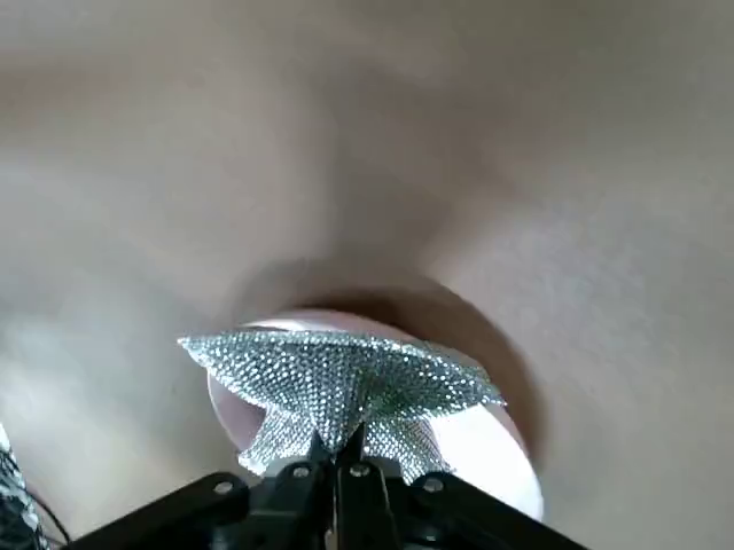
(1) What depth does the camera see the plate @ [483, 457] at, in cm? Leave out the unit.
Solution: 21.9
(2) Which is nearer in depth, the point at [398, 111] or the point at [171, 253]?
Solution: point at [398, 111]
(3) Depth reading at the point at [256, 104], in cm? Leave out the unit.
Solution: 17.2
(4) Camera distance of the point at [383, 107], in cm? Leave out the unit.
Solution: 15.4
